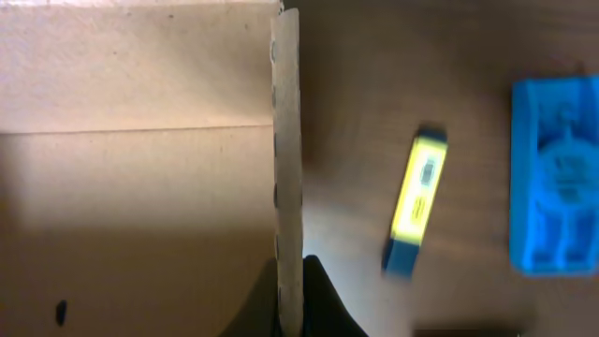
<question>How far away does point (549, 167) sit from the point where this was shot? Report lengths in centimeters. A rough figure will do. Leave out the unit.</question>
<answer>21</answer>
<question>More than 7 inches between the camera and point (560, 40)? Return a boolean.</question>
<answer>true</answer>
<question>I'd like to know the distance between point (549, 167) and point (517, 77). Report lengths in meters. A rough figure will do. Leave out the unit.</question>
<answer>0.07</answer>
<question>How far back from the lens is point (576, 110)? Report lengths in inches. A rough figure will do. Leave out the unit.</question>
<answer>9</answer>
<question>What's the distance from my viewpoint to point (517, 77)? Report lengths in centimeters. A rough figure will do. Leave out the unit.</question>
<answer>24</answer>
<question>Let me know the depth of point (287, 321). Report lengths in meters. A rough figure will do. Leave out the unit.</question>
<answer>0.06</answer>
